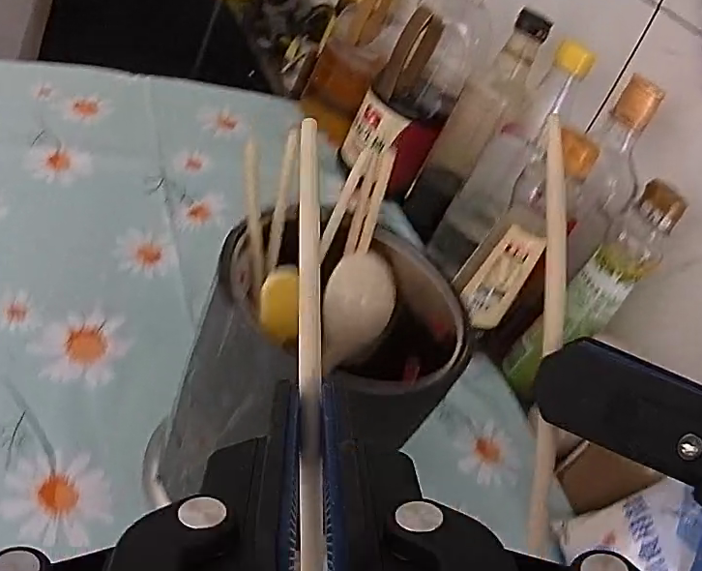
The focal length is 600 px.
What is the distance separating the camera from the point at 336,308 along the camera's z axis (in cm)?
26.0

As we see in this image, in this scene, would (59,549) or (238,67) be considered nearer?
(59,549)

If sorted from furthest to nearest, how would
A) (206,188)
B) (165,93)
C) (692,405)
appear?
(165,93), (206,188), (692,405)

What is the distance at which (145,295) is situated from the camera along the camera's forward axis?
0.404 m

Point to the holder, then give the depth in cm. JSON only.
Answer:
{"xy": [235, 377], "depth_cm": 21.2}

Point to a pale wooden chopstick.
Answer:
(307, 281)

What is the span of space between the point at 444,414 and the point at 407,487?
0.353m

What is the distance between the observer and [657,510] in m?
0.335

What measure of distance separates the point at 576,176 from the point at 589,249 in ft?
0.211

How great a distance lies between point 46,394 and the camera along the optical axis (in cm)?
31.5

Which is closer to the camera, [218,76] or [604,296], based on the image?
[604,296]

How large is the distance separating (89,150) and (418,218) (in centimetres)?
32.3

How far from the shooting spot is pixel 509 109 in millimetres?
506

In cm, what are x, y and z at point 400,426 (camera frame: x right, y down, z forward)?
(1.9, 5.3, 22.1)

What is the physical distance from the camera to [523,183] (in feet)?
1.370

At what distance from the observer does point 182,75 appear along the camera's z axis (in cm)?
104.8

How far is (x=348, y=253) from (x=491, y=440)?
0.773 feet

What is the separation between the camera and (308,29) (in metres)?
0.821

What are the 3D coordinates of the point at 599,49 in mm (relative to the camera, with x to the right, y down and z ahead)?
(225, -206, 473)
